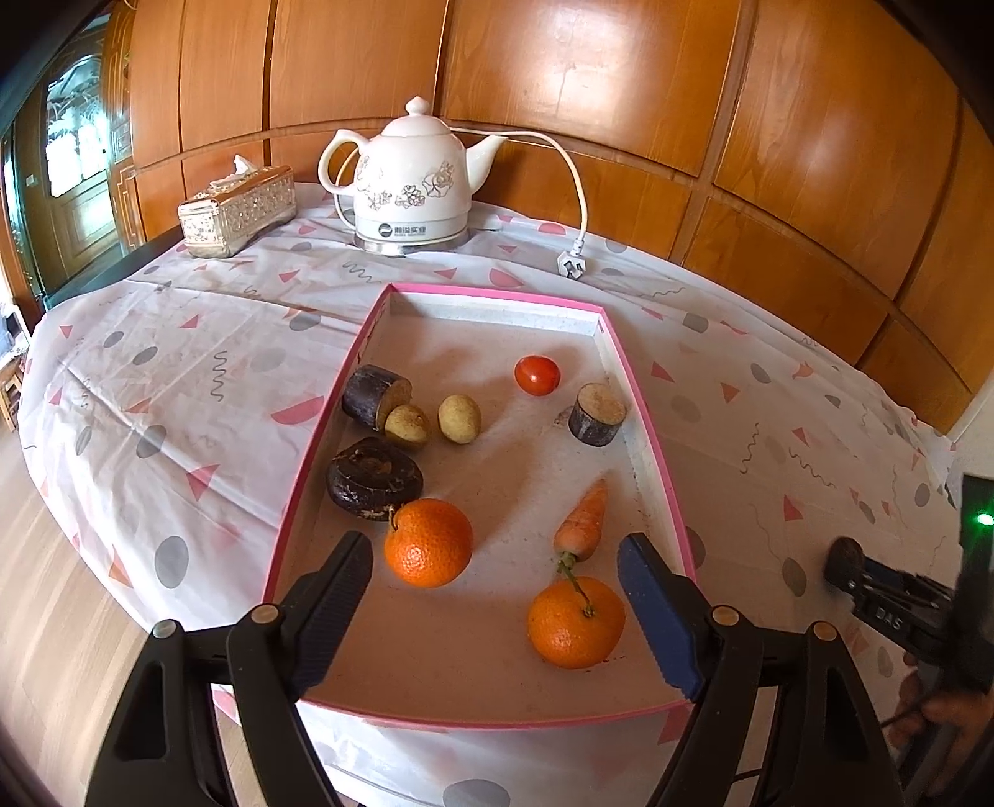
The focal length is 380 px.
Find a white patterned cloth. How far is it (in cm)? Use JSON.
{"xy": [177, 388], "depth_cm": 23.2}
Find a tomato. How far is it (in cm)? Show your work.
Location: (536, 374)
Edge pixels: (514, 375), (560, 375)
Size in pixels = 560 − 514 = 46 px
Real size ≈ 3.1 cm
Distance from the camera = focal length × real size ÷ size in pixels = 380 × 3.1 ÷ 46 = 25.6 cm
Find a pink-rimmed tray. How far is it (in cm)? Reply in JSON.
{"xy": [422, 657], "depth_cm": 14.5}
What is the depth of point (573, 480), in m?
0.221
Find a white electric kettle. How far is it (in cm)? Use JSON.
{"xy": [412, 189], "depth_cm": 35.4}
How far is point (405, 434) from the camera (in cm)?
20.2
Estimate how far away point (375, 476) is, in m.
0.171
